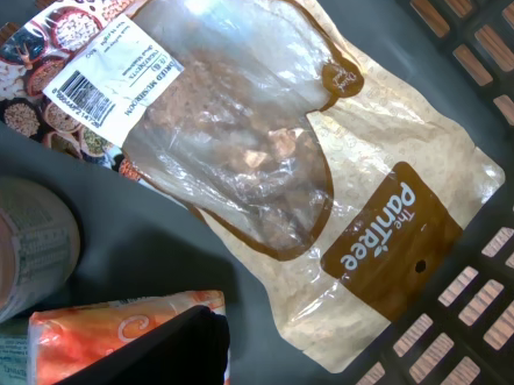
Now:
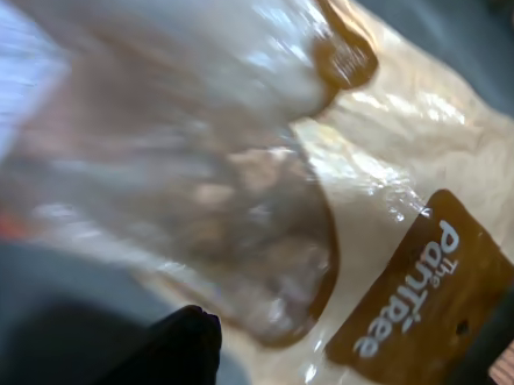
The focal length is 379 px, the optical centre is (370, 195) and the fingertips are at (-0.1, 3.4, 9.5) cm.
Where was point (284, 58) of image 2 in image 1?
[304, 76]
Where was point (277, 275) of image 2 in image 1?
[292, 209]
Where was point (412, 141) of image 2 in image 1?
[384, 130]
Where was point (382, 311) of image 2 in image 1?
[360, 238]
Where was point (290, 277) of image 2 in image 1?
[301, 211]
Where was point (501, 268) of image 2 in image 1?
[450, 226]
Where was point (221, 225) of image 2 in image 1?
[258, 176]
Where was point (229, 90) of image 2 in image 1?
[269, 93]
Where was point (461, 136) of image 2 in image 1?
[418, 130]
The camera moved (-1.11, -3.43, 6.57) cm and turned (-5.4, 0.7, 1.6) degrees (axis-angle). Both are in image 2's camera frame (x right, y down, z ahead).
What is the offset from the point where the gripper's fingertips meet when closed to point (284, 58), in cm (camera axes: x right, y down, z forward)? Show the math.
Match in image 1: (304, 76)
Lens distortion: small
Corrected for the turn = (304, 76) rotated by (5.4, -0.7, -1.6) degrees = (293, 37)
Shift in y = 37 - 58 = -21 px
Pixels from centre = 37 - 195 = -158 px
Depth = (focal length × move down - pixels from centre × move ahead) / shift = (379 × (-3.43) - (-158) × 6.57) / (-21) = (-1299.97 - (-1038.06)) / (-21) = -261.91 / (-21) = 12.5 cm
Right of the camera = (x - centre x) × depth / focal length = (284 - 370) × 12.5 / 379 = -2.8 cm
Down from the camera = (y - centre y) × depth / focal length = (58 - 195) × 12.5 / 379 = -4.5 cm
Offset = (right, down, depth) - fingertips = (-2.8, -4.5, 12.5) - (-0.1, 3.4, 9.5) = (-2.7, -7.9, 3.0) cm
Between the fingers? no
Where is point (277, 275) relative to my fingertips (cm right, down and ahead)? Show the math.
Match in image 1: (292, 209)
Lens distortion: small
Corrected for the turn = (292, 209) rotated by (5.4, -0.7, -1.6) degrees = (287, 175)
Shift in y = 175 - 275 = -100 px
Pixels from centre = 175 - 195 = -20 px
Depth = (focal length × move down - pixels from centre × move ahead) / shift = (379 × (-3.43) - (-20) × 6.57) / (-100) = (-1299.97 - (-131.4)) / (-100) = -1168.57 / (-100) = 11.7 cm
Right of the camera = (x - centre x) × depth / focal length = (277 - 370) × 11.7 / 379 = -2.9 cm
Down from the camera = (y - centre y) × depth / focal length = (275 - 195) × 11.7 / 379 = 2.5 cm
Offset = (right, down, depth) - fingertips = (-2.9, 2.5, 11.7) - (-0.1, 3.4, 9.5) = (-2.8, -0.9, 2.2) cm
Between the fingers? no
